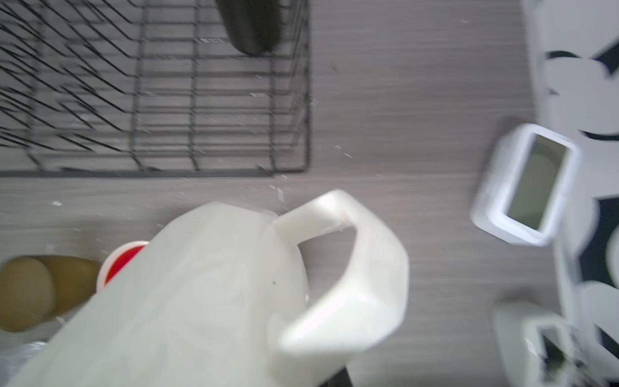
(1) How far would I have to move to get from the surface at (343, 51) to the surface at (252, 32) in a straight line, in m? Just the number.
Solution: 0.139
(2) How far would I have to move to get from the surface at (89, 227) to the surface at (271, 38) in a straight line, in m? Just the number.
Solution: 0.349
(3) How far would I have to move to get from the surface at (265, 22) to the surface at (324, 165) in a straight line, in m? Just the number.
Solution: 0.183
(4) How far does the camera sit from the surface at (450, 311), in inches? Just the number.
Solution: 13.2
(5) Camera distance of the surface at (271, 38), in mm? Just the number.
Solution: 344
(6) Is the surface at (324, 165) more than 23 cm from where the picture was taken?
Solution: Yep
